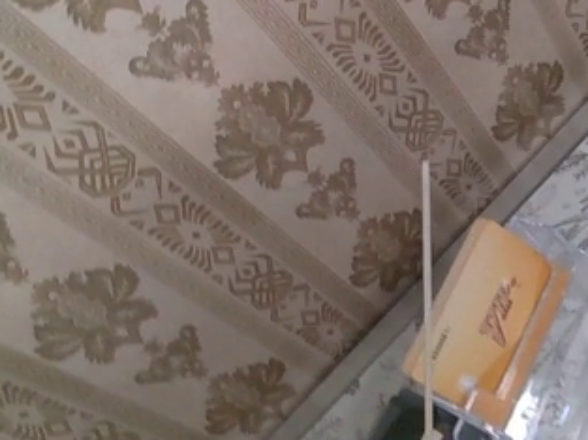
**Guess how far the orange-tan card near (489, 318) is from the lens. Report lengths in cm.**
Around 34.2 centimeters.

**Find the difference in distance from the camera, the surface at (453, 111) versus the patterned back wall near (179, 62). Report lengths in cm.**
Around 8.8 centimeters.

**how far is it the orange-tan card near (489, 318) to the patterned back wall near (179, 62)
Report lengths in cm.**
Around 20.0 centimeters.

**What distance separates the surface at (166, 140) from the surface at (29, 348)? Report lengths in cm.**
Around 13.9 centimeters.

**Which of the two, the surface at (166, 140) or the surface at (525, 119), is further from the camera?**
The surface at (525, 119).

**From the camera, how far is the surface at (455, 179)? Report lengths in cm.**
Around 49.9 centimeters.

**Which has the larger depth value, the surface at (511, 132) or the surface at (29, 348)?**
The surface at (511, 132).

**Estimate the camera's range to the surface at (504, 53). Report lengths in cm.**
Around 46.6 centimeters.

